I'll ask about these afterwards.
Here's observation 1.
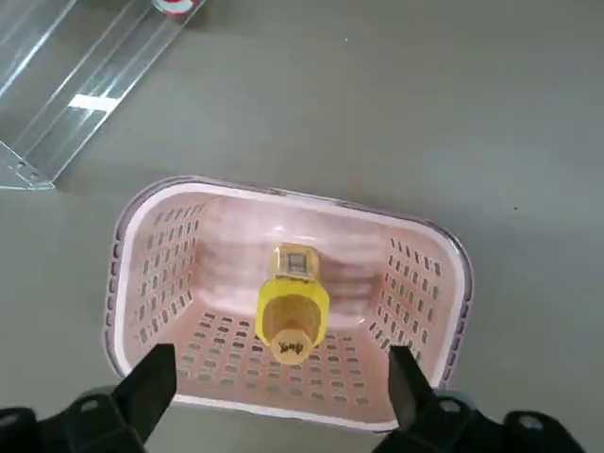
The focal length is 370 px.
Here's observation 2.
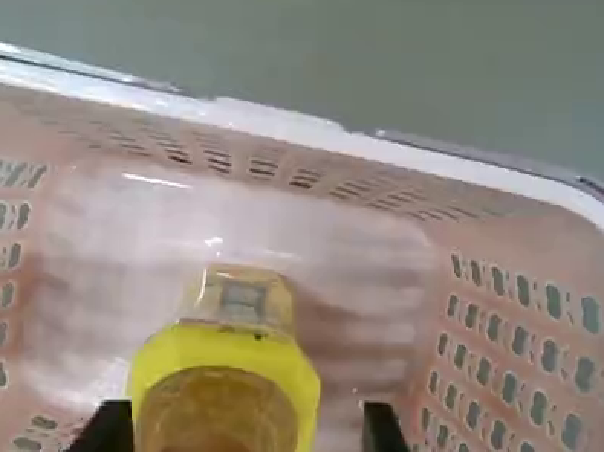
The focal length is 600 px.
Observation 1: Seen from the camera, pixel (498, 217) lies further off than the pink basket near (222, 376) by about 0.12 m.
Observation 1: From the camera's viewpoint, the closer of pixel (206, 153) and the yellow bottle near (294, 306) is the yellow bottle near (294, 306).
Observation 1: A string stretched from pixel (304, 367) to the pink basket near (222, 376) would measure 0.09 m.
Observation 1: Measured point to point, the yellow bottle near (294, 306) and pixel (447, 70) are 0.35 m apart.
